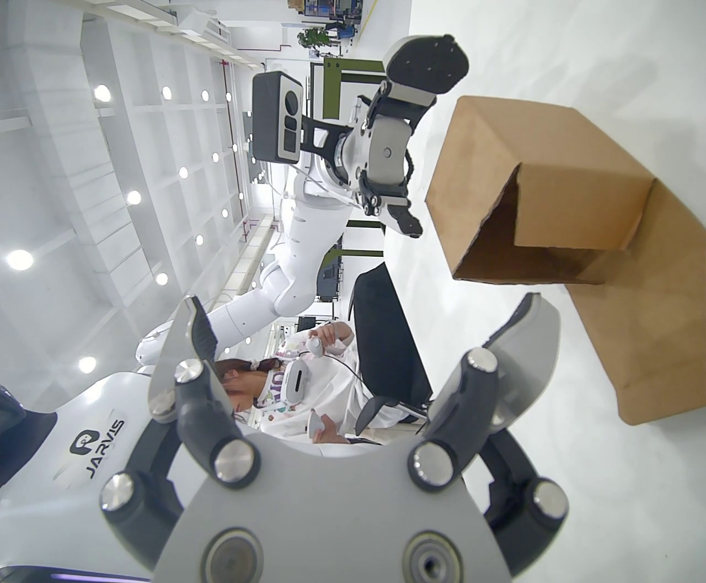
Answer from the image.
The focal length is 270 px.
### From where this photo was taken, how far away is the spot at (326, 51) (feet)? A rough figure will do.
18 ft

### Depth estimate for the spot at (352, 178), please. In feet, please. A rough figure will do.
1 ft

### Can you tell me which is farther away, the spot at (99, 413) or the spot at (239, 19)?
the spot at (239, 19)

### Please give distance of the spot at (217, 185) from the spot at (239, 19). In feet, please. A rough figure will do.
11 ft

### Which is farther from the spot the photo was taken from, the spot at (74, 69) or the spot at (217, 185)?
the spot at (217, 185)

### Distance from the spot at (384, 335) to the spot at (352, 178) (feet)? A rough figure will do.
2 ft

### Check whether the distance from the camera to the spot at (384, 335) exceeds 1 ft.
yep

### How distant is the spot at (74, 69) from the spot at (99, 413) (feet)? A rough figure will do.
20 ft

